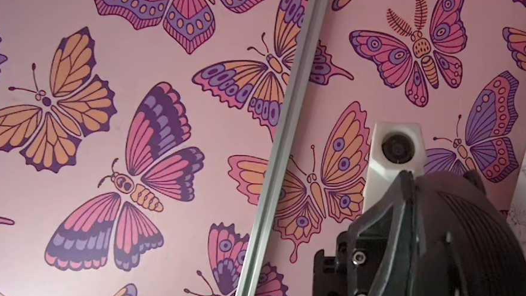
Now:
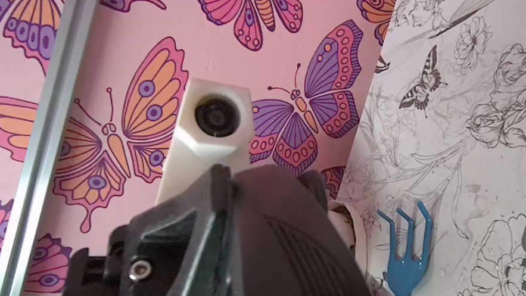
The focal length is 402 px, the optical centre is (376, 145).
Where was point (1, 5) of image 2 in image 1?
[247, 89]
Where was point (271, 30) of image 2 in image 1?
[435, 87]
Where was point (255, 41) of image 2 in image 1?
[422, 98]
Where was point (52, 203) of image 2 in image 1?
[273, 237]
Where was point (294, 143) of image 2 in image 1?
hidden
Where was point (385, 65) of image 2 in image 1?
out of view
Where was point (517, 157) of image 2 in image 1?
out of view
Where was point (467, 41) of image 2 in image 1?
out of view
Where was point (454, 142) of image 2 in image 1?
out of view
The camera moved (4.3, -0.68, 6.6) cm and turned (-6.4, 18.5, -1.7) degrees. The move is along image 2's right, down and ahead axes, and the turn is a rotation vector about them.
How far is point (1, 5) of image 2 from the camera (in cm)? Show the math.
In image 1: (247, 89)
Lens distortion: small, but non-square pixels can throw off triangulation
Depth ≈ 47.4 cm
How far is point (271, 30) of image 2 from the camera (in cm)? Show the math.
In image 1: (435, 87)
Lens distortion: small, but non-square pixels can throw off triangulation
Depth ≈ 61.7 cm
